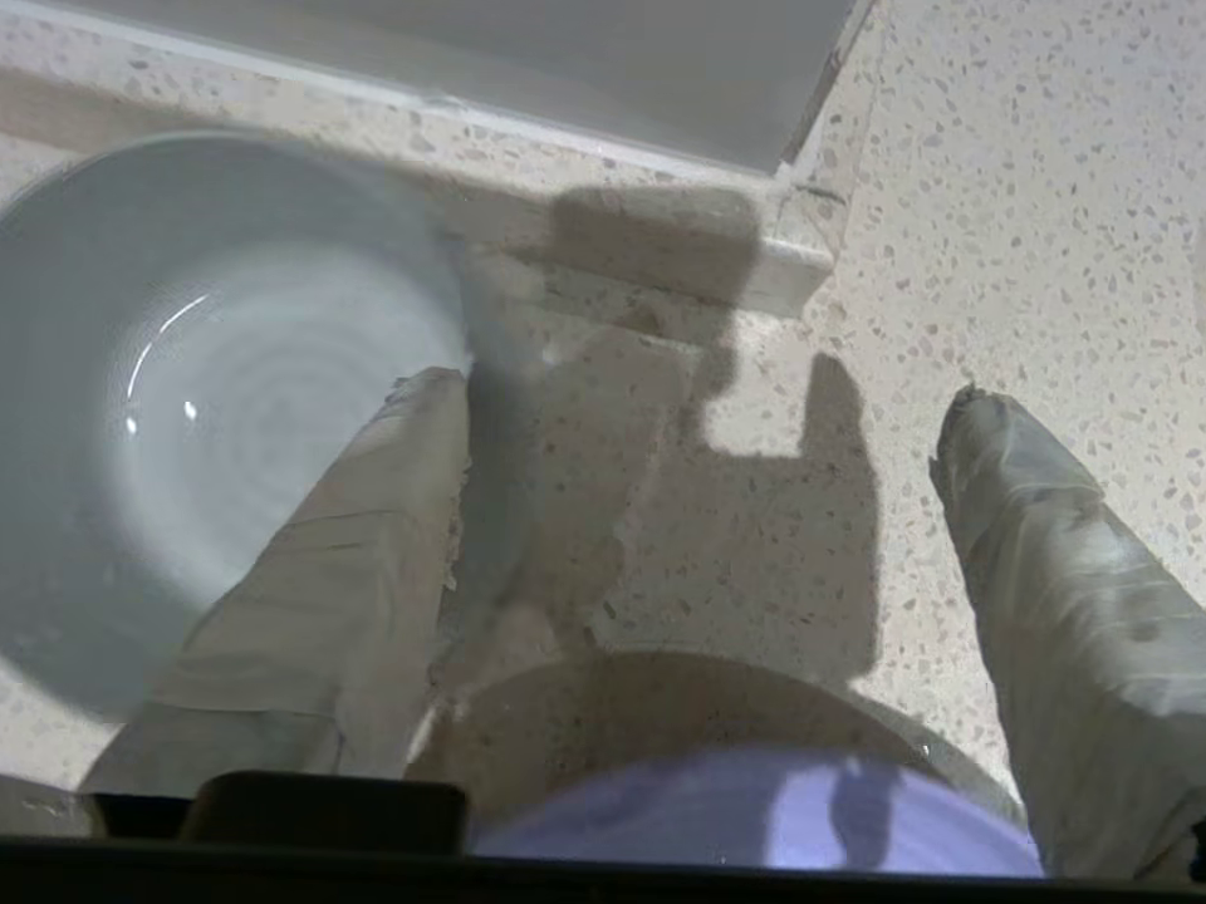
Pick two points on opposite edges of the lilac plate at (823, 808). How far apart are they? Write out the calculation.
True size ≈ 11.3 cm
Opposite edges: (551, 797), (1008, 816)
Apparent size = √((1008 − 551)² + (816 − 797)²) = 457 px
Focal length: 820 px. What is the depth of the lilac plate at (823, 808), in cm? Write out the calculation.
Depth = focal length × true size ÷ apparent size = 820 × 11.3 ÷ 457 = 20.3 cm
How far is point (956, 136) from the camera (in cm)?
22.8
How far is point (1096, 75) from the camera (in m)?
0.232
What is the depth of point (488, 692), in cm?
21.0
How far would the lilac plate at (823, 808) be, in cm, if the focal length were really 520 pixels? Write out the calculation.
Depth = focal length × true size ÷ apparent size = 520 × 11.3 ÷ 457 = 12.9 cm
